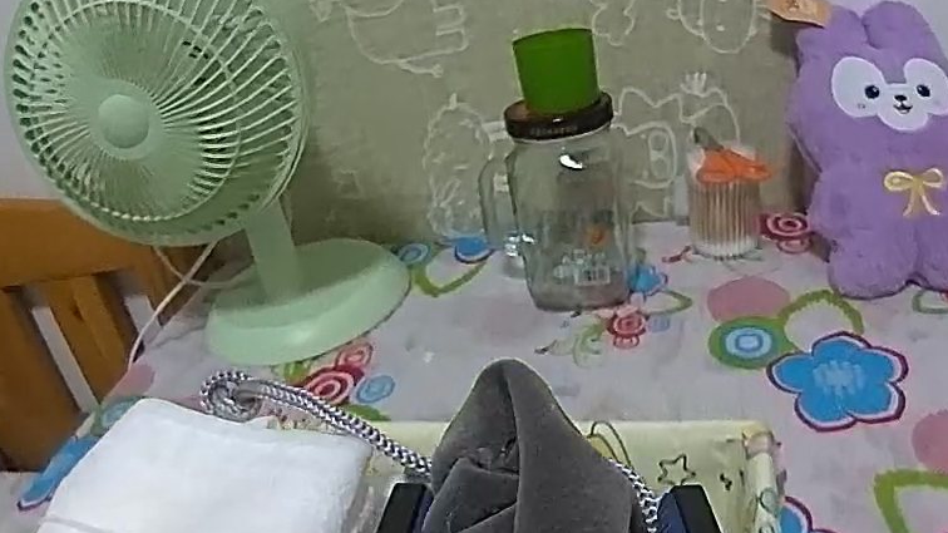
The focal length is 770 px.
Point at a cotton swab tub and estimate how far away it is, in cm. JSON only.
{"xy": [725, 207], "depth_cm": 55.4}
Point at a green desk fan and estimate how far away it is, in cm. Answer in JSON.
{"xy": [152, 119], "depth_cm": 40.4}
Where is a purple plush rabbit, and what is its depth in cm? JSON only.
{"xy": [898, 157], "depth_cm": 47.3}
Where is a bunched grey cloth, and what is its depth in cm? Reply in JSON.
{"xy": [528, 458], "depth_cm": 10.4}
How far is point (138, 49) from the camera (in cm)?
37.9
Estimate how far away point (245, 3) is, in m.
0.39
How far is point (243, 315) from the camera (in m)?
0.57
